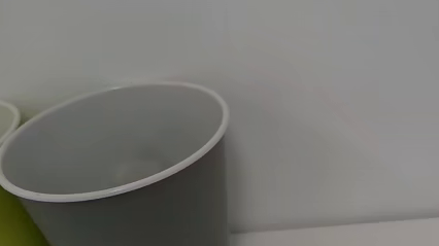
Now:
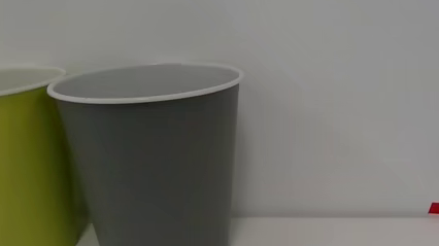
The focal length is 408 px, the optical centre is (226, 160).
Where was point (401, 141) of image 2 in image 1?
[414, 144]
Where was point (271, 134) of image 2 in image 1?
[267, 148]
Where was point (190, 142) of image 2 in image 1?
[174, 216]
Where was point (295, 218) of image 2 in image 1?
[299, 230]
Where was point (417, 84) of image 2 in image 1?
[433, 83]
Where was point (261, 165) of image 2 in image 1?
[258, 180]
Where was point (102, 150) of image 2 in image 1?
[73, 237]
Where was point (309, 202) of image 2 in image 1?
[314, 211]
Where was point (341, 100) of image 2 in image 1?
[345, 107]
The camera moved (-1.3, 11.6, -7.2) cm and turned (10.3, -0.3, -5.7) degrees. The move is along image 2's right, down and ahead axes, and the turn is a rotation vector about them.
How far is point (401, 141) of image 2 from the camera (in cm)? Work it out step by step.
Match in image 1: (414, 144)
Lens distortion: small
With the camera's turn undone = (414, 144) rotated by (-10.3, 0.3, 5.7) degrees = (416, 237)
Shift in y = 237 - 141 = 96 px
Pixels from centre = 237 - 160 = 77 px
Depth = (focal length * move down - pixels from centre * move ahead) / shift = (408 * 11.6 - 77 * (-7.2)) / 96 = (4732.8 - (-554.4)) / 96 = 5287.2 / 96 = 55.1 cm
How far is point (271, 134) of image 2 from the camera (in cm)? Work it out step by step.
Match in image 1: (267, 148)
Lens distortion: small
With the camera's turn undone = (267, 148) rotated by (-10.3, 0.3, 5.7) degrees = (267, 226)
Shift in y = 226 - 134 = 92 px
Pixels from centre = 226 - 160 = 66 px
Depth = (focal length * move down - pixels from centre * move ahead) / shift = (408 * 11.6 - 66 * (-7.2)) / 92 = (4732.8 - (-475.2)) / 92 = 5208 / 92 = 56.6 cm
